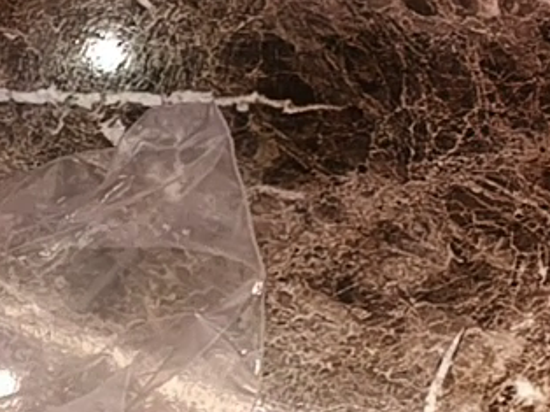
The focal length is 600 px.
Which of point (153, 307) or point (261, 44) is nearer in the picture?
point (153, 307)

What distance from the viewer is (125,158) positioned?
0.227 metres

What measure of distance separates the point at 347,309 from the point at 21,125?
0.152 meters

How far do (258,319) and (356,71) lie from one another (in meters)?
0.101

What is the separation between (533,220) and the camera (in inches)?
8.56

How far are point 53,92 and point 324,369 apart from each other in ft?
0.511

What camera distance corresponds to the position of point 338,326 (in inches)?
8.84

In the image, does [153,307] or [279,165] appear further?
[279,165]

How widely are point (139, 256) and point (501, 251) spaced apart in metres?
0.135

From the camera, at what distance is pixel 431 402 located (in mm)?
222

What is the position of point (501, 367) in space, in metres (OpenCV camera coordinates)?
(0.090, 0.062, 0.220)

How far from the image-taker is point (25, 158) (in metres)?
0.233

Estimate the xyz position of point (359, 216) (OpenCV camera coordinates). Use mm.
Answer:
(32, 4, 223)

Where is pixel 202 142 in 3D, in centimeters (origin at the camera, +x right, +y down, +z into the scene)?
(-2.8, -2.4, 22.7)

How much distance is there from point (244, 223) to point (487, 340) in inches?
4.13

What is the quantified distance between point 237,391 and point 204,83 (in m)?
0.118

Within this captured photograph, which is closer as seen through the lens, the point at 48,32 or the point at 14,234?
the point at 14,234

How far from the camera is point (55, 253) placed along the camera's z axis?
0.671 feet

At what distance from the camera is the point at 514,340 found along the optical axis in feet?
0.718

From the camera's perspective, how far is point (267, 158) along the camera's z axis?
0.225 m

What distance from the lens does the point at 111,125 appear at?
0.755 feet
